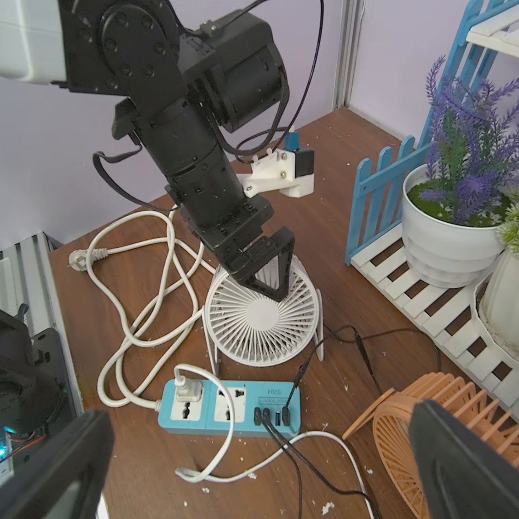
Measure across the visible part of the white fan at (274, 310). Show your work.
Physical span ~ 13.3 cm
Opposite edges: (203, 323), (321, 303)
Span in pixels = sqrt((321 - 203)**2 + (323 - 303)**2) = 120 px
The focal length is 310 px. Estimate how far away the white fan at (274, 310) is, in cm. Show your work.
Distance = focal length * physical span / span in pixels = 310 * 13.3 / 120 = 34.4 cm
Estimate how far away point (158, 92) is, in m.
0.213
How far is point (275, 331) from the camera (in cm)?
34.8
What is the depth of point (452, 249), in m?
0.352
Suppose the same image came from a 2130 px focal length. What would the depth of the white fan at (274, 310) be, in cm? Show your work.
Distance = focal length * physical span / span in pixels = 2130 * 13.3 / 120 = 236.1 cm
